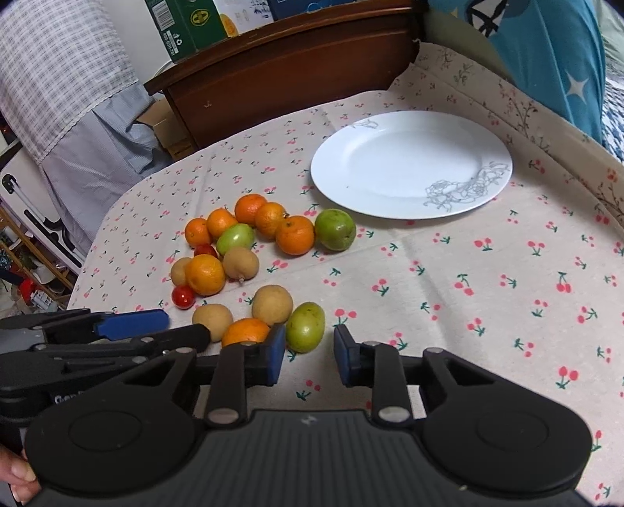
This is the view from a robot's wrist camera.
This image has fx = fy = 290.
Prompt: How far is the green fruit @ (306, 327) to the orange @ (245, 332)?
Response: Close to 3.6 centimeters.

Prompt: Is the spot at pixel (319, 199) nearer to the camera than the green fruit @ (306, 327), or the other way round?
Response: The green fruit @ (306, 327) is closer.

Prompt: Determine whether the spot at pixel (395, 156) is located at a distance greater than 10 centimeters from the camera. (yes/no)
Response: Yes

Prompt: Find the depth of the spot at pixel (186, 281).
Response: Maybe 22.5 centimeters.

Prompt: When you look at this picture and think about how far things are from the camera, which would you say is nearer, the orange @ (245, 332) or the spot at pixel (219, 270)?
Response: The nearer one is the orange @ (245, 332).

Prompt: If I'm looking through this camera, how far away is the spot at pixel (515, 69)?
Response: Its depth is about 16.5 centimeters.

